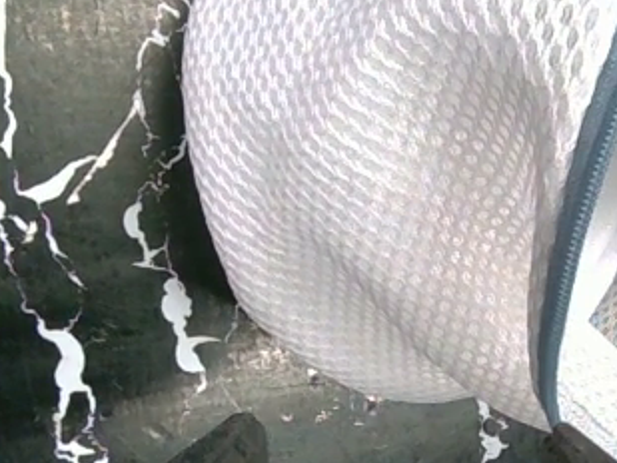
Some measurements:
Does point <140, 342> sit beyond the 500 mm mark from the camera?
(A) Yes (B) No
B
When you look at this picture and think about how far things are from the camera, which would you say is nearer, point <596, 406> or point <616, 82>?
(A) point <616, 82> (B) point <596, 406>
A
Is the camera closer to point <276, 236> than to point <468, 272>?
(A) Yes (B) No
B
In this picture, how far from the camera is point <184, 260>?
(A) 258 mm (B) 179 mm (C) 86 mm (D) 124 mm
A
